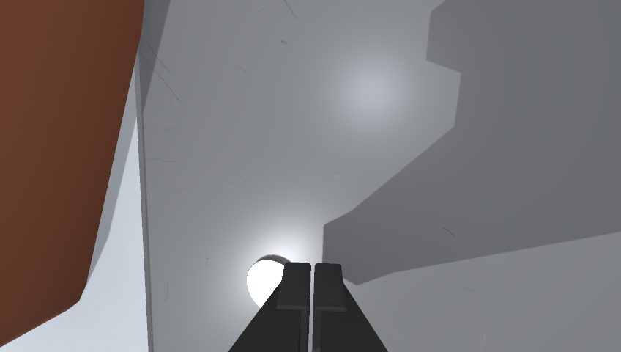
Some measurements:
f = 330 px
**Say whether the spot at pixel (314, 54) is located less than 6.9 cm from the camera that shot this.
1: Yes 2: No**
2

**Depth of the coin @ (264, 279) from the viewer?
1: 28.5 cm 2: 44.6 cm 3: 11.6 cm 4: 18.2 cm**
3

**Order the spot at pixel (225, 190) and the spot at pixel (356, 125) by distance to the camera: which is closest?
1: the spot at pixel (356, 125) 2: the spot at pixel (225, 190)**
1

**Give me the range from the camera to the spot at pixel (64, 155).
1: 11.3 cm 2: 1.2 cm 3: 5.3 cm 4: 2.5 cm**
1

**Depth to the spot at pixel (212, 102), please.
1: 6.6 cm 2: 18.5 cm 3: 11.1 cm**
3

